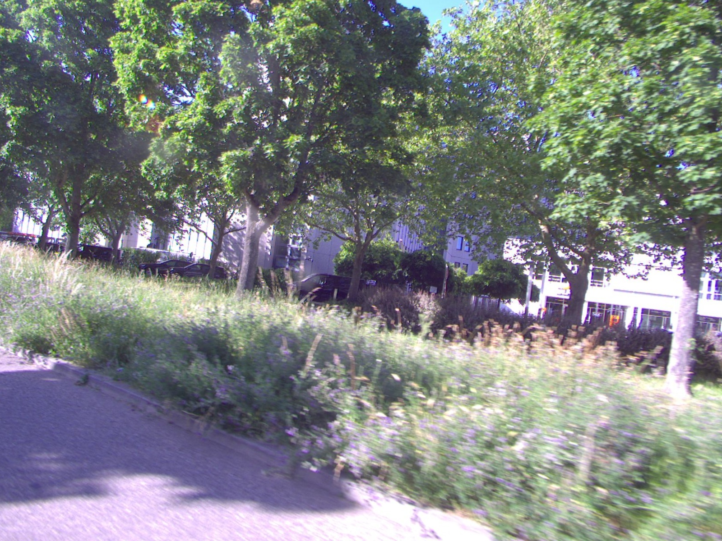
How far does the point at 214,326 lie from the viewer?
15.0 feet

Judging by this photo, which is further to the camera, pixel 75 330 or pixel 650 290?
pixel 650 290

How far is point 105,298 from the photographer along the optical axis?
6039mm

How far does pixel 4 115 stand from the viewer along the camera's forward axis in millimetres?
15396

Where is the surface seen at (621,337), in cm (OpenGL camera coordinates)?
(882, -219, -1511)

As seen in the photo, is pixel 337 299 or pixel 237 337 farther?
pixel 337 299

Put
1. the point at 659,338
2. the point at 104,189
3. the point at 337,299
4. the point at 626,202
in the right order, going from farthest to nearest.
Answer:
1. the point at 337,299
2. the point at 104,189
3. the point at 659,338
4. the point at 626,202

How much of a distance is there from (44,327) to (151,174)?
10217mm

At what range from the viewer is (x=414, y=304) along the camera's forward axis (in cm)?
1739

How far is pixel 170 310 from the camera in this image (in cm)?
711

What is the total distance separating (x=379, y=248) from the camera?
30709mm

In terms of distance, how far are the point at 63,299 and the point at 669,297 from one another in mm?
45883

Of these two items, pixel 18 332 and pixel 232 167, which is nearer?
pixel 18 332

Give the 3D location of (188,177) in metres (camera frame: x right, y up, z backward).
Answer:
(-6.18, 3.19, -15.98)

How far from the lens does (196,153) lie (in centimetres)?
1105

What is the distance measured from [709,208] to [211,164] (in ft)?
33.2

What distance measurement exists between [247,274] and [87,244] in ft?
209

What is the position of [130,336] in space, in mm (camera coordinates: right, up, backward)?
(-2956, -815, -5659)

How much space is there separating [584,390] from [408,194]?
13327 millimetres

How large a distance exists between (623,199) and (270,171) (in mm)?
7887

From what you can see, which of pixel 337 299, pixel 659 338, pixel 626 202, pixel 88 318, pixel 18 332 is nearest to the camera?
pixel 18 332

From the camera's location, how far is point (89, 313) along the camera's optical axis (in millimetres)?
5743

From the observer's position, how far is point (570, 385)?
4.23 m
